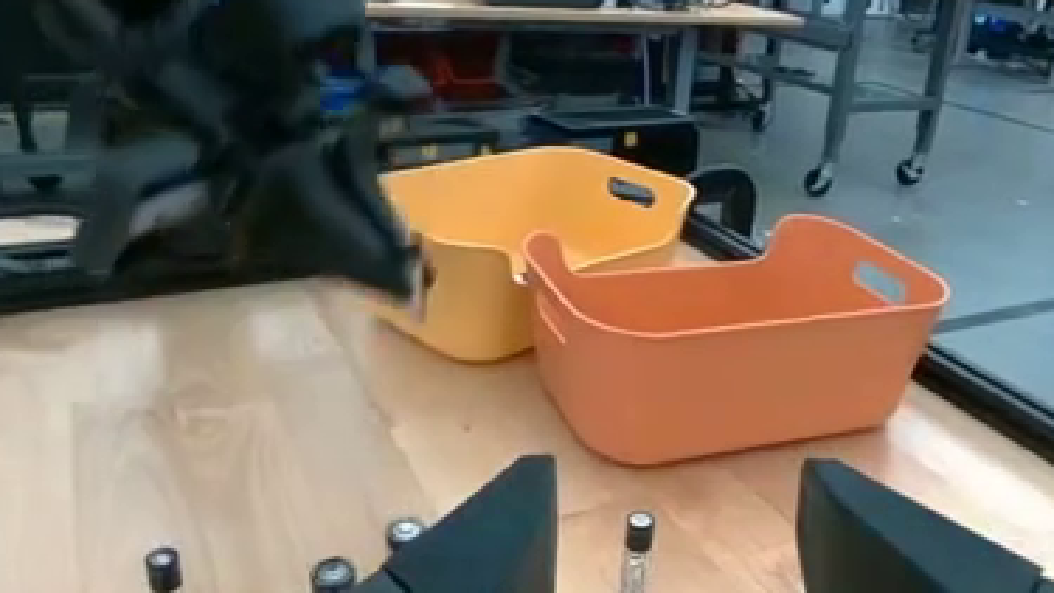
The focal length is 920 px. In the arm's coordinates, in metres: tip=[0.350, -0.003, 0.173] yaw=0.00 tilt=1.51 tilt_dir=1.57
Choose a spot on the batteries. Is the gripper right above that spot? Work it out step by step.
Batteries: at (636, 563)
Going straight down, the gripper lands: below the image
Gap right in the image ≈ 0.004 m
Gap up in the image ≈ 0.183 m
Image right, in the arm's axes = (cos(yaw), sin(yaw)) = (cos(0.00), sin(0.00)) = (1.000, 0.000)
Image up, in the arm's axes = (-sin(yaw), cos(yaw)) = (0.000, 1.000)
Move = gap right * image right + gap up * image up = 0.004 * (1.000, 0.000) + 0.183 * (0.000, 1.000) = (0.004, 0.183) m
Goal = tip + move = (0.350, -0.003) + (0.004, 0.183) = (0.354, 0.180) m
Length of the move = sqrt(0.004^2 + 0.183^2) = 0.183 m
Lined up (within 0.02 m)? 0.183 >= 0.02, so no
